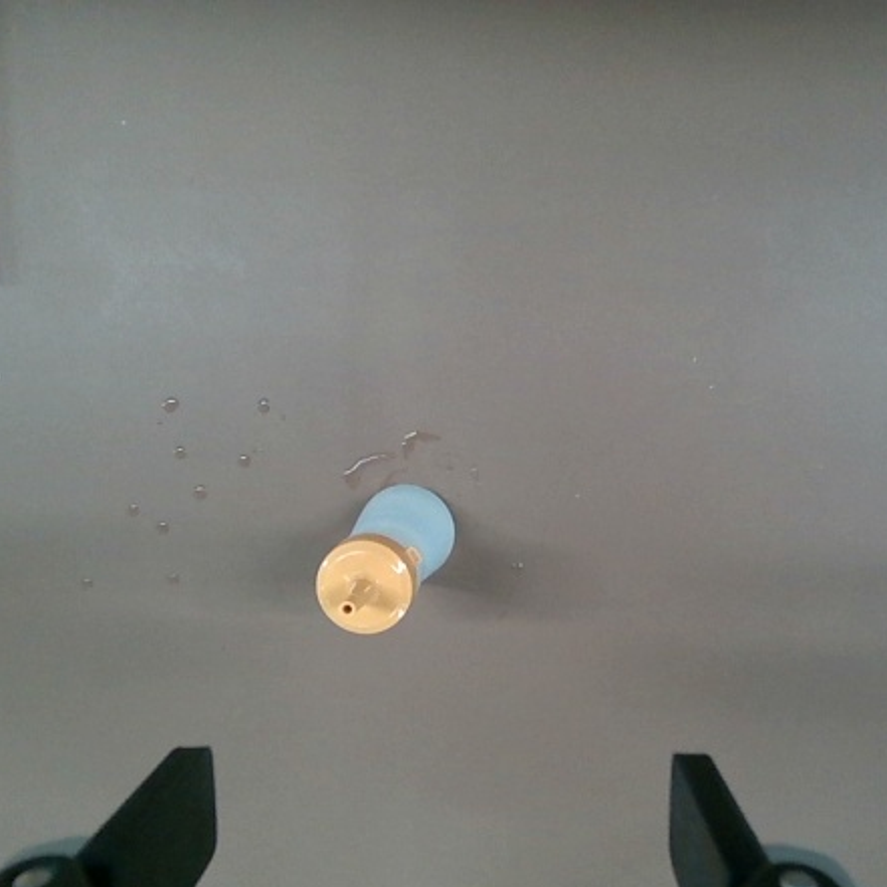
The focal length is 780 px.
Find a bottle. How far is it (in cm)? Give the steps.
Location: (399, 544)
Edges: (351, 533), (419, 584)
Size in the image = √((419 − 351)² + (584 − 533)²) = 85 px
Physical size ≈ 4.8 cm
Distance from the camera = focal length × physical size ÷ size in the image = 780 × 4.8 ÷ 85 = 44.0 cm
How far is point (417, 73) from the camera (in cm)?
53.8
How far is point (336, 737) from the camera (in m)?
0.607
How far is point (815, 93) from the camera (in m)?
0.531
